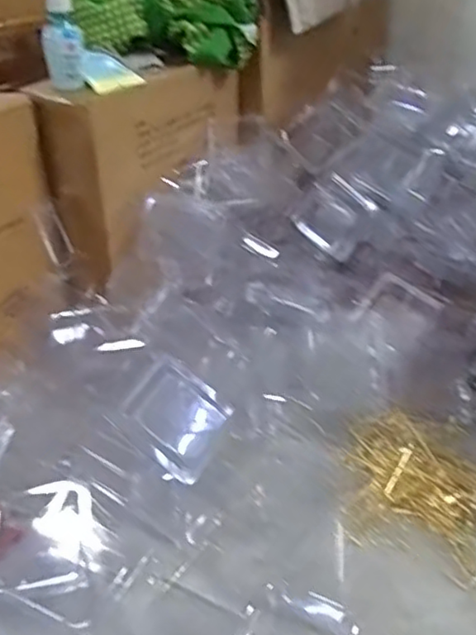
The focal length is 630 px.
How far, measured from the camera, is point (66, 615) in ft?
1.452

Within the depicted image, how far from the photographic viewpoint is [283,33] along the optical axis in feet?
2.675

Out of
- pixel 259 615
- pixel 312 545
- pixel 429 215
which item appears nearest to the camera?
pixel 259 615

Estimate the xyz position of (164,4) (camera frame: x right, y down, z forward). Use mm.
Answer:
(-84, -357, 699)

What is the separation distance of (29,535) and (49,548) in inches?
0.79

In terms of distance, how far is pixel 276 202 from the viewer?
2.455ft

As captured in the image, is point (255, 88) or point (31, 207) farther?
point (255, 88)

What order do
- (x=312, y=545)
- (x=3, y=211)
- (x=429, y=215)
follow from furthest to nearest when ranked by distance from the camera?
(x=429, y=215) → (x=3, y=211) → (x=312, y=545)

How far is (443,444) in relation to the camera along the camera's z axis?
1.806 ft

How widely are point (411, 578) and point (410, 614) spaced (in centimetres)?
2.8

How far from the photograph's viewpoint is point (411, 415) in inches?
22.43

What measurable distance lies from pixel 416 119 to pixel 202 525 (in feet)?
1.710

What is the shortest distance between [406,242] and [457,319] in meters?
0.110

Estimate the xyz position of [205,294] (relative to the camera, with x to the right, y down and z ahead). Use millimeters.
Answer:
(-34, -24, 641)

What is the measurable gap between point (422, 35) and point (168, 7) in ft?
1.542

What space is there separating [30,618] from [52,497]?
0.088 m

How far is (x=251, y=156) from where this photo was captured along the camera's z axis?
74.6 centimetres

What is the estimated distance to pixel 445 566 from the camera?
1.575 feet

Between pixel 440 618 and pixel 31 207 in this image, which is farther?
pixel 31 207

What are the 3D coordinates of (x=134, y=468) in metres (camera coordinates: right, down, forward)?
(-0.090, 0.130, 0.547)

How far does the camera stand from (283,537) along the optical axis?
19.76 inches

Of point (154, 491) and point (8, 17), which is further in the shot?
point (8, 17)

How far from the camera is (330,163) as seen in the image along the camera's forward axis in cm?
73.2
